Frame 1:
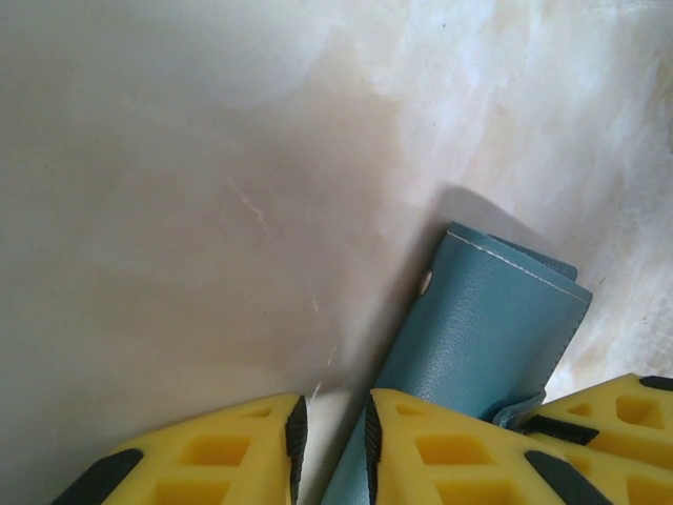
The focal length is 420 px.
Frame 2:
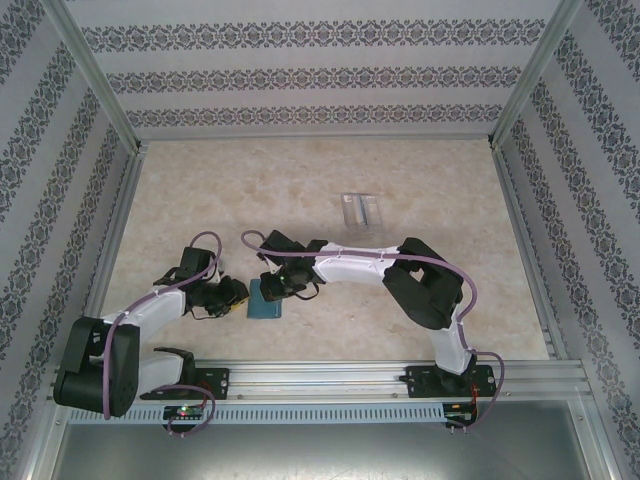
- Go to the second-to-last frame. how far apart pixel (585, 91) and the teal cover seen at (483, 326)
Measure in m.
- Approx. 0.072 metres
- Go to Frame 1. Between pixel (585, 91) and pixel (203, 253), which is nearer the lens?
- Pixel (203, 253)
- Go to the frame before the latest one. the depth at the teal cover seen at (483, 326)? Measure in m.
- Approx. 0.100 metres
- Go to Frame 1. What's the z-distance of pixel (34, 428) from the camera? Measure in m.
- Approx. 0.059 metres
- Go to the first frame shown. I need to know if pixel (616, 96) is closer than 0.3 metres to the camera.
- Yes
